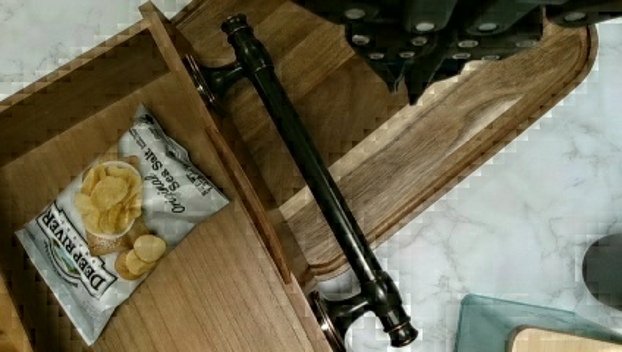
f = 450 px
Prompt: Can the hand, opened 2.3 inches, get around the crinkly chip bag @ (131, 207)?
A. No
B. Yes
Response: A

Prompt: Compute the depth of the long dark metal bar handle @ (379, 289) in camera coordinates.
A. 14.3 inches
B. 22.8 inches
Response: A

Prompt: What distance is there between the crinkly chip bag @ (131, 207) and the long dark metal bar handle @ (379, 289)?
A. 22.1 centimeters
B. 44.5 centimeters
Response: A

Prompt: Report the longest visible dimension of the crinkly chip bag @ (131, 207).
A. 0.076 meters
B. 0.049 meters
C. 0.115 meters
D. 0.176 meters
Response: D

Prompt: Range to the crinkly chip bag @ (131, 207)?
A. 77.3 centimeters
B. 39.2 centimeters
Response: B

